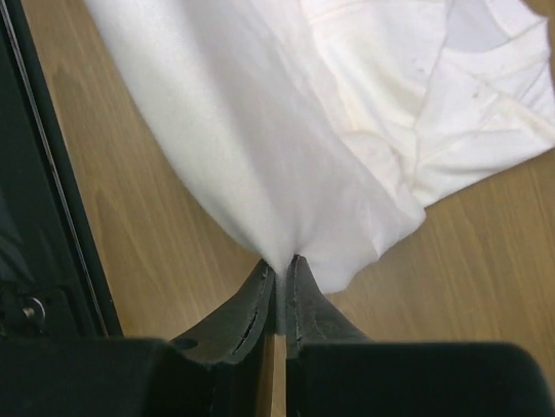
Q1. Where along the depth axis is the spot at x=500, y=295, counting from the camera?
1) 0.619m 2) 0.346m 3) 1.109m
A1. 2

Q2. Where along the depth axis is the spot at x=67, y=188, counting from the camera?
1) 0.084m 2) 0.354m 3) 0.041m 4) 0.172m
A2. 2

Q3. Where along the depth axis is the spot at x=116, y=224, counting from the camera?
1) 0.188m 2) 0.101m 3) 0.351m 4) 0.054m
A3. 3

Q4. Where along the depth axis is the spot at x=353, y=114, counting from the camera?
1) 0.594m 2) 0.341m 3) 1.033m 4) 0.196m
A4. 2

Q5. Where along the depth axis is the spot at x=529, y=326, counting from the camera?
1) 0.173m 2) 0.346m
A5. 2

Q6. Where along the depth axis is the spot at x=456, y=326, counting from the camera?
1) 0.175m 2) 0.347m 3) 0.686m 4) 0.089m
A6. 2

